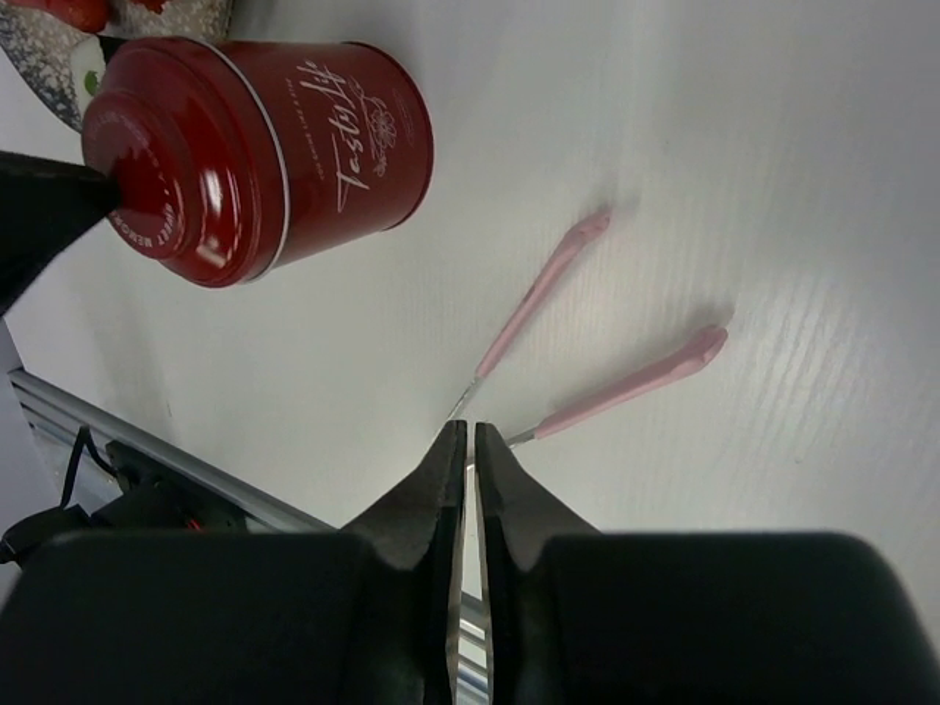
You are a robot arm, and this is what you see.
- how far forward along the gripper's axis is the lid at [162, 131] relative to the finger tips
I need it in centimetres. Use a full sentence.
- Depth-wise, along the approach, the lid at [162, 131] lies in front of the fingers by 8.4 centimetres.
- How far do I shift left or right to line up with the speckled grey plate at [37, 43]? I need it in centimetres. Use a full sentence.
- The sideways correction needed to align the end effector with the speckled grey plate at [37, 43] is 27.3 centimetres left.
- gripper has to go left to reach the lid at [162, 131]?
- Yes.
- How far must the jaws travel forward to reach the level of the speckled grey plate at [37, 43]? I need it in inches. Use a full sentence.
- Measured along the approach axis, the fingertips are short of the speckled grey plate at [37, 43] by 11.9 inches.
